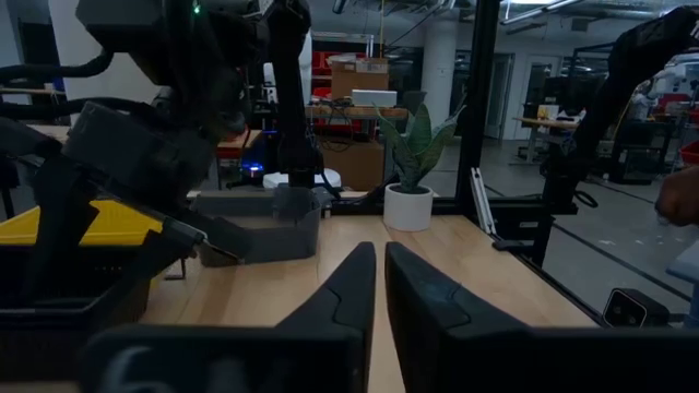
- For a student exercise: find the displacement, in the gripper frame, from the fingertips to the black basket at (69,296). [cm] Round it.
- That's 30 cm left, 16 cm down and 20 cm forward.
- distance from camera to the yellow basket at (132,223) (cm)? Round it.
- 45 cm, roughly.
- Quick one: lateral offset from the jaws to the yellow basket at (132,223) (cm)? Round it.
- Maybe 29 cm left.
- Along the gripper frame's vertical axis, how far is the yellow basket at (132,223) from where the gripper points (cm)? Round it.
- The up/down offset of the yellow basket at (132,223) from the tool axis, in the gripper's own frame, is 12 cm down.
